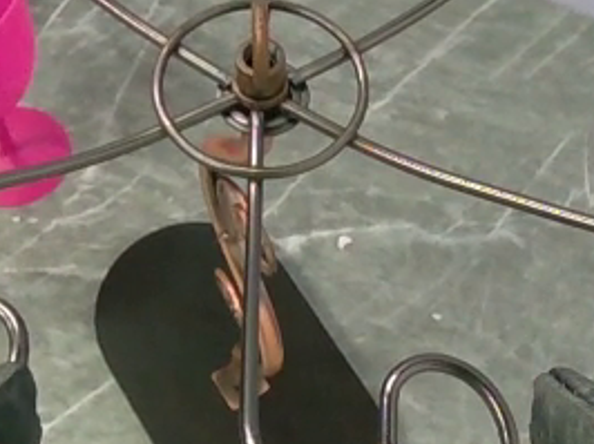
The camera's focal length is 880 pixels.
the point at (88, 400) observed depth ... 514mm
closer one (the point at (248, 83), the point at (139, 384)) ... The point at (248, 83)
the point at (581, 255) z distance from camera ... 570mm
the point at (83, 226) distance from lens ... 563mm
